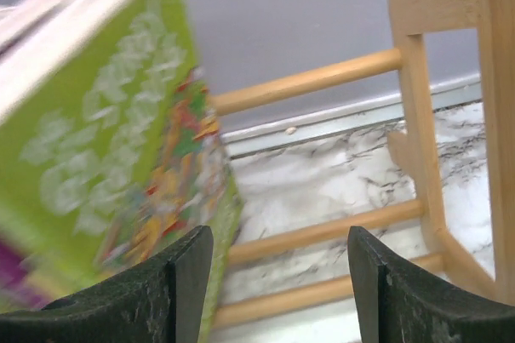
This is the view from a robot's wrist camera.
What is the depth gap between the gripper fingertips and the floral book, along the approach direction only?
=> 2.1 cm
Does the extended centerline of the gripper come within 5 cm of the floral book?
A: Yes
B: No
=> B
